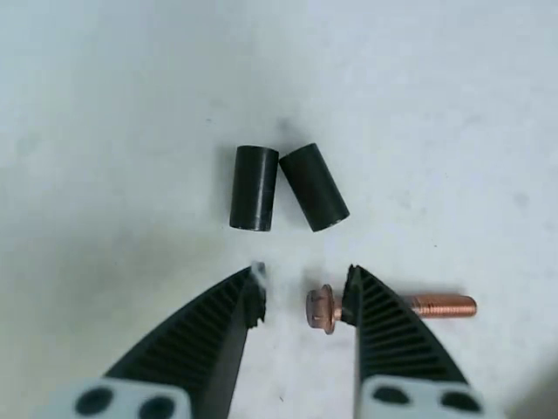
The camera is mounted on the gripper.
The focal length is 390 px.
- What is the distance between the copper bolt at x=436, y=305 and point x=333, y=200, measured point to point? Tell me briefly.
- Approximately 59 millimetres.
- Find the distance between the copper bolt at x=436, y=305 and the camera. Tell me briefly.
- Roughly 157 millimetres from the viewpoint.
- Given 220 millimetres, is point x=333, y=200 nearer the camera than that? (Y/N)
- Y
- Which one is closer to the lens, point x=132, y=318 or point x=168, y=360, in this image? Tell me briefly.
- Point x=168, y=360 is in front.
- what's the real distance point x=168, y=360 to point x=321, y=304
Tell me briefly.
- Somewhere around 79 millimetres.
- Please tell me the depth of point x=478, y=384 as seen from the camera. Tell me briefly.
- Its depth is about 165 millimetres.
- How far back from the lens is point x=321, y=304? Tell me briefly.
- I'd say 156 millimetres.
